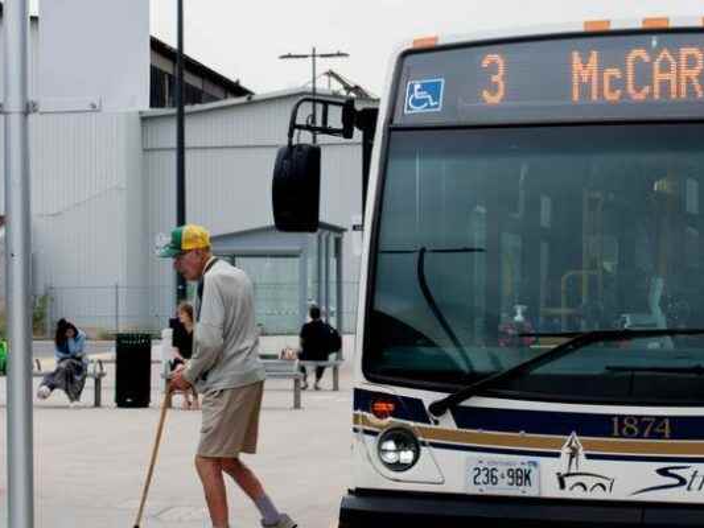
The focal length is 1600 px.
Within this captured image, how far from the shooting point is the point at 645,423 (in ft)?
19.3

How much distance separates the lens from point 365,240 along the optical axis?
643 cm

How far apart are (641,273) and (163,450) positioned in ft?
29.7

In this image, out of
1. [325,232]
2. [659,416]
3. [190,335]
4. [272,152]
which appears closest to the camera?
[659,416]

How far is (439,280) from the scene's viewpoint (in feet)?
20.6

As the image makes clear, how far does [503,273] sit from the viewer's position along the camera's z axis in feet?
20.4

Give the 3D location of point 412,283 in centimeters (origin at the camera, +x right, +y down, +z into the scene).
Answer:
(24, 8, 629)

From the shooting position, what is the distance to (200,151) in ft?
151

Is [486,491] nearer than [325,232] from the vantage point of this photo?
Yes

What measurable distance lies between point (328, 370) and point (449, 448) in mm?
23199

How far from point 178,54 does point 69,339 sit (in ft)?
30.0

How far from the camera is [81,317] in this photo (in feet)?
147

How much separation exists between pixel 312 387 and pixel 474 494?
59.6ft

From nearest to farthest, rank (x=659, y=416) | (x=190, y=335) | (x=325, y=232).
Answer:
(x=659, y=416), (x=190, y=335), (x=325, y=232)

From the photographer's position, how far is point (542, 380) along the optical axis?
19.7 feet

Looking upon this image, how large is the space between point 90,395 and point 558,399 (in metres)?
17.6

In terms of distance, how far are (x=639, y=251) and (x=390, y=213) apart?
3.25 feet

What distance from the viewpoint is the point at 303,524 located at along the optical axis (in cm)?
989

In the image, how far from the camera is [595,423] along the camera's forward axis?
5.93 meters

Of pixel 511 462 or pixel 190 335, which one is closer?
pixel 511 462

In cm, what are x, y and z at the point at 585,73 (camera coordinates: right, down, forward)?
(93, -76, 638)

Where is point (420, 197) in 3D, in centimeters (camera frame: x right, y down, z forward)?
(27, -27, 636)

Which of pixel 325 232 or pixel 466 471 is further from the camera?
pixel 325 232
